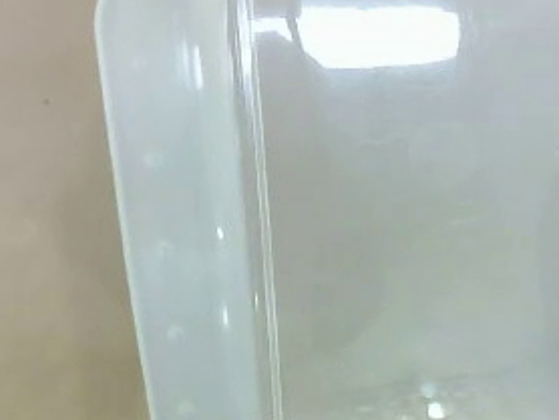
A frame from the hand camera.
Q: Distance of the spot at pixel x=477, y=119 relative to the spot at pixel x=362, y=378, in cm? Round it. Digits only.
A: 7
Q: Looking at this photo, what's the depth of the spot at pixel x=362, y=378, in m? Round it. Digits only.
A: 0.19
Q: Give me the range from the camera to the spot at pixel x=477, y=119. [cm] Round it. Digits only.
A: 17
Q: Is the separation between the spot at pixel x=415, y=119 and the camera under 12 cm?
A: no
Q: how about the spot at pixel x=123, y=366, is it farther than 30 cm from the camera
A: no
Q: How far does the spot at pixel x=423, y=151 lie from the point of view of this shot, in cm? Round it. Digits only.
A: 17
